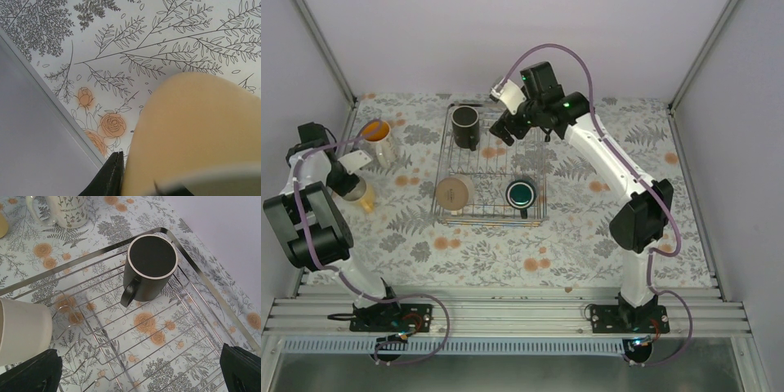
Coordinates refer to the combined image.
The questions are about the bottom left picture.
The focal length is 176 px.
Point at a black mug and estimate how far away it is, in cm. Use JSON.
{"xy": [151, 267], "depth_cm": 26.9}
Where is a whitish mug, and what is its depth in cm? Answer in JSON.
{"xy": [67, 210], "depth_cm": 38.3}
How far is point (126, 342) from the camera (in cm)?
35.5
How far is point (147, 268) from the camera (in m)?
0.27
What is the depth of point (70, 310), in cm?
36.3
